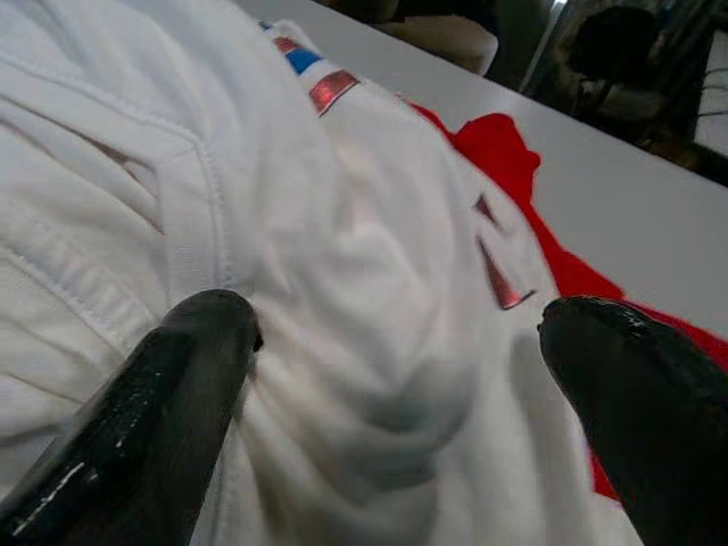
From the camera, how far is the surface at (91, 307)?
It's roughly 3.8 inches from the lens.
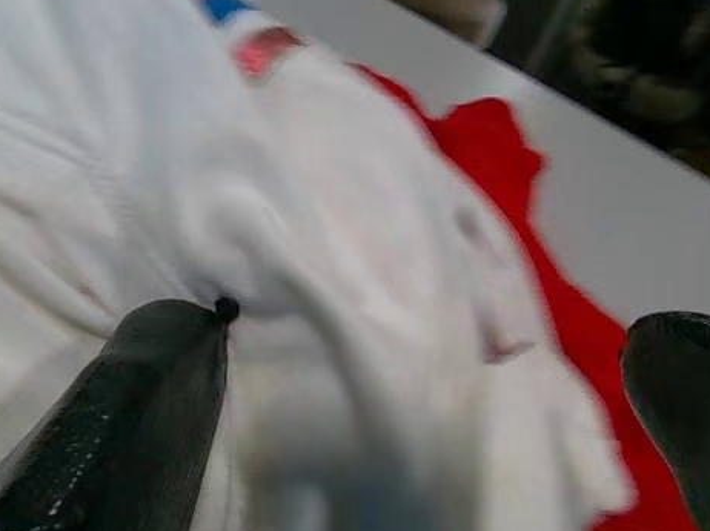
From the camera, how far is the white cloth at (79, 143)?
It's roughly 4.2 inches from the lens.
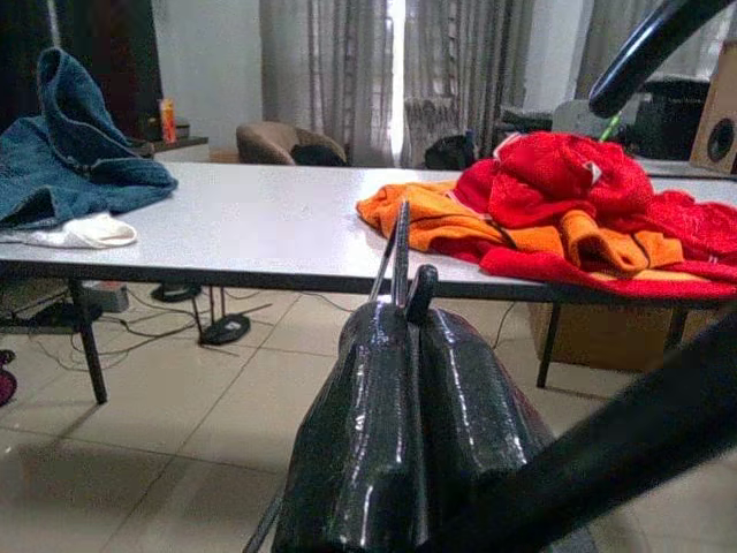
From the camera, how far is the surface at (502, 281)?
It's roughly 18.3 inches from the lens.
